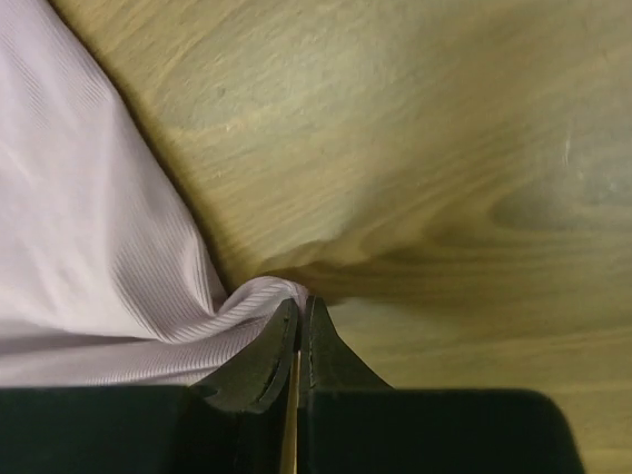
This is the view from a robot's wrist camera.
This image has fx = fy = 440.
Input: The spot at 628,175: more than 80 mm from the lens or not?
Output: yes
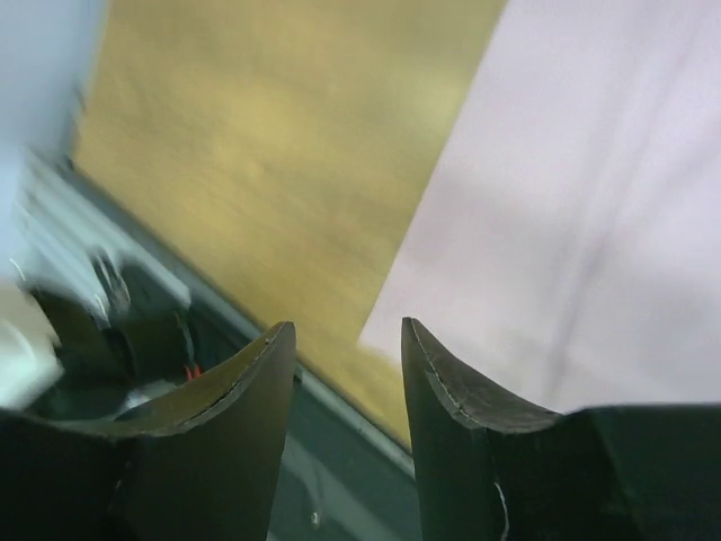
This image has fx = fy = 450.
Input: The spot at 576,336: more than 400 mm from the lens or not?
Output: no
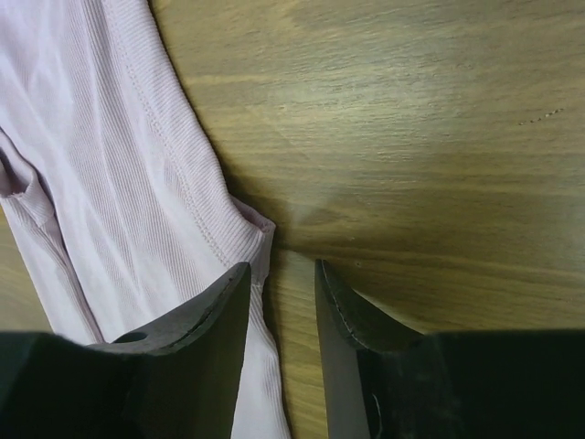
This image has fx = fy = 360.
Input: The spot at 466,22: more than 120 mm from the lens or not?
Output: no
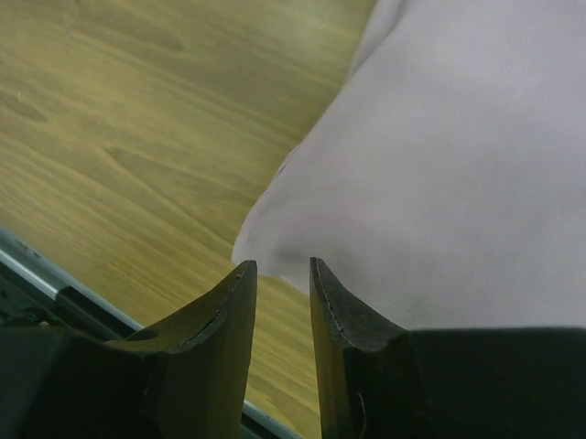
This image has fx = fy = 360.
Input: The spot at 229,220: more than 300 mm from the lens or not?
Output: no
